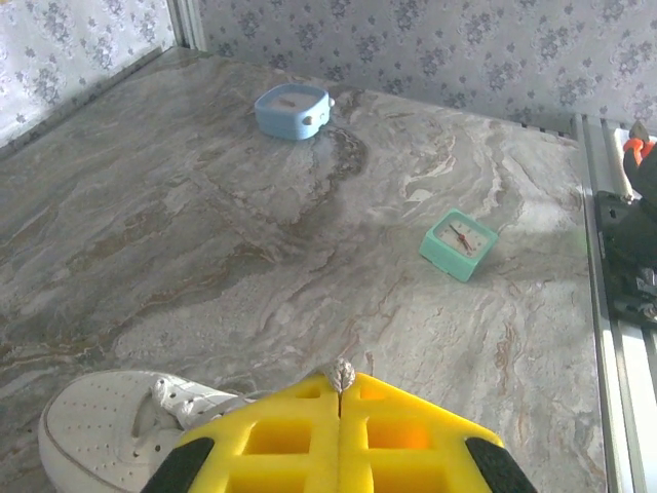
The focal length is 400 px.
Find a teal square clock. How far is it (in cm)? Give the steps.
Position in the image: (457, 243)
Edges: (432, 227), (481, 260)
Apparent span = √((481 − 432)² + (260 − 227)²) = 59 px
True span ≈ 6.0 cm
Depth = focal length × true span ÷ apparent span = 400 × 6.0 ÷ 59 = 40.7 cm
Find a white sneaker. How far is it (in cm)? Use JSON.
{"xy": [113, 425], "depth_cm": 25.0}
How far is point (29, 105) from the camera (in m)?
0.545
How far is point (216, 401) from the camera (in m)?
0.255
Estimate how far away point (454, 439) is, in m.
0.063
